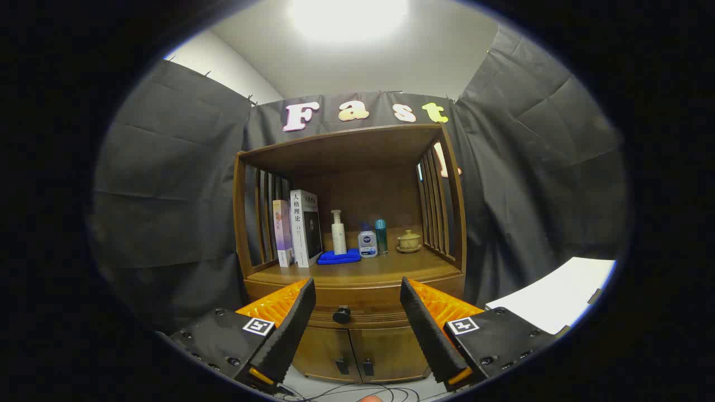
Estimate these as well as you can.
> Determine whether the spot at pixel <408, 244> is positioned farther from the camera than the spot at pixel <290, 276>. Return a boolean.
true
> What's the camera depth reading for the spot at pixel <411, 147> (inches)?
20.2 inches
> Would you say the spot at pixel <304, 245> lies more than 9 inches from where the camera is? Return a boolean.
true
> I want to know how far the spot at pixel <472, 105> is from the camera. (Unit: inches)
44.9 inches
